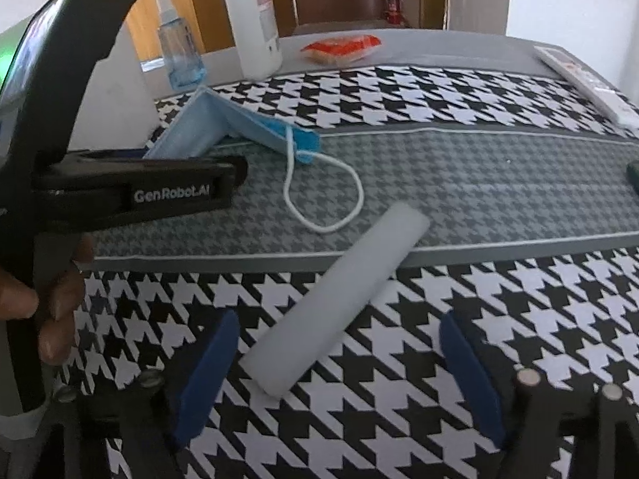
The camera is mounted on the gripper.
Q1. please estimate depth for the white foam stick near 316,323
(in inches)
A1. Depth: 4.8 inches.

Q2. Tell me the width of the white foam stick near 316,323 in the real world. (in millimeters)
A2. I'd estimate 21 millimeters.

